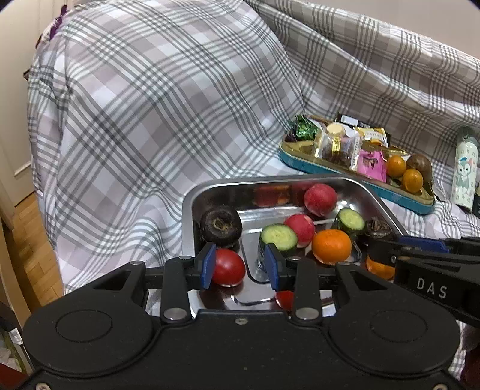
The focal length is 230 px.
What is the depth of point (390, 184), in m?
0.304
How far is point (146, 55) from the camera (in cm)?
23.9
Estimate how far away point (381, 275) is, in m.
0.190
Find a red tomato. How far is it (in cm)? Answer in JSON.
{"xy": [229, 267], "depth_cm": 18.7}
